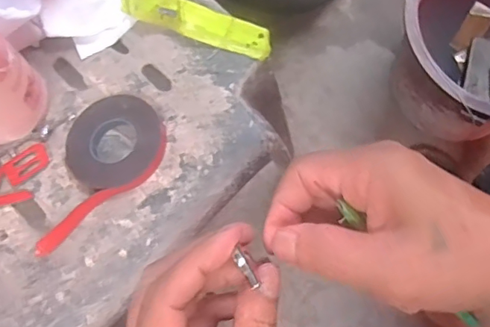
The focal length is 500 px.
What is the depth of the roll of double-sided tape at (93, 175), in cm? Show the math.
Opposite edges: (38, 242), (166, 144)
True span ≈ 13.4 cm
Span in the image = sqrt((166 - 38)^2 + (242 - 144)^2) = 161 px
Depth = focal length * true span / span in the image = 500 * 13.4 / 161 = 41.6 cm
